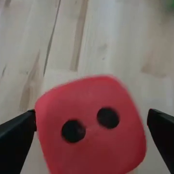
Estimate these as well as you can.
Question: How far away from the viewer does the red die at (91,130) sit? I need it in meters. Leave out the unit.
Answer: 0.100

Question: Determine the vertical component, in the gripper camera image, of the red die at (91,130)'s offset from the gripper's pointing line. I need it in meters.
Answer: down: 0.004

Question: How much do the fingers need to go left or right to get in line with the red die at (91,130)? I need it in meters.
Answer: left: 0.002

